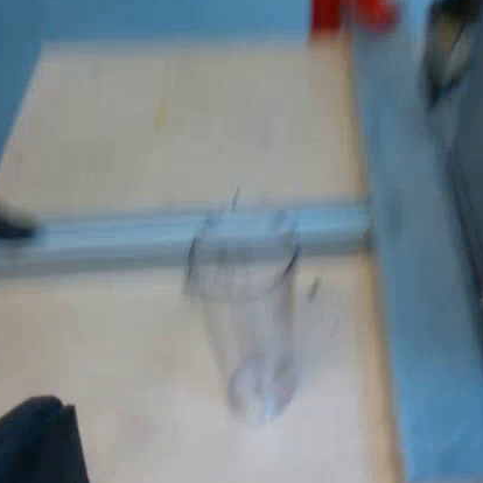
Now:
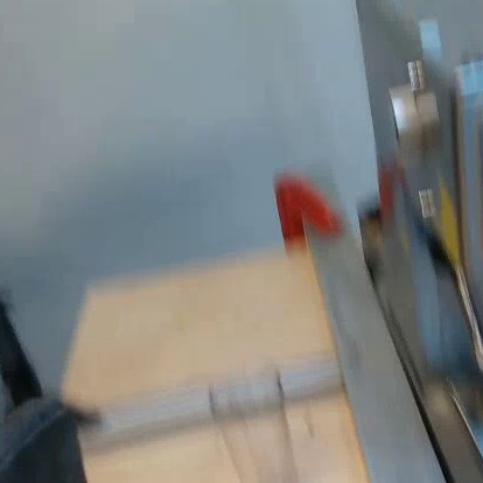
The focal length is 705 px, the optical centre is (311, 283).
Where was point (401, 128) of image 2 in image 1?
out of view
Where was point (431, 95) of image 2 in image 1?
out of view
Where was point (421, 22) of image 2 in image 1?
out of view
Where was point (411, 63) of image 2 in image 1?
out of view
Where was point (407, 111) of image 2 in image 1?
out of view
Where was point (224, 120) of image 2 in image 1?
out of view
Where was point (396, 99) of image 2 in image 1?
out of view
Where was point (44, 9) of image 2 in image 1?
out of view
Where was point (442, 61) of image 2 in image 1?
out of view
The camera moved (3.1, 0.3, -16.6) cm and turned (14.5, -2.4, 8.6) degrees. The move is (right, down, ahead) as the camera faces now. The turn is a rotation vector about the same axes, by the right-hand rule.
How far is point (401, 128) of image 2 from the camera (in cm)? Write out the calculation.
Same point in image 1: out of view, so can't triangulate
Estimated depth ≈ 39.5 cm
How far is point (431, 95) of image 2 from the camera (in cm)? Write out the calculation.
Same point in image 1: out of view, so can't triangulate
Estimated depth ≈ 35.6 cm
